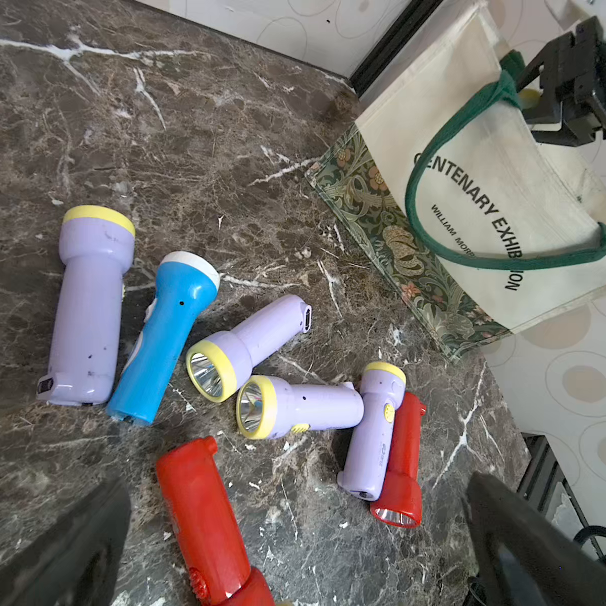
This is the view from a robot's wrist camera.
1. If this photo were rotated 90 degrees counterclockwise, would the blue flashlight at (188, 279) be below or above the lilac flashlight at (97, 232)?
above
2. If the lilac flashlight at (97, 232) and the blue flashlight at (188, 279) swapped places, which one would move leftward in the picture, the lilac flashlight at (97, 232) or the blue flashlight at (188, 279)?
the blue flashlight
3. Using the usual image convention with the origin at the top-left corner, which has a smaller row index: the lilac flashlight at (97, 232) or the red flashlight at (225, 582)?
the lilac flashlight
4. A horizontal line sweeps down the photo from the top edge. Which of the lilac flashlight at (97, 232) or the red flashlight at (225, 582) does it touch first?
the lilac flashlight
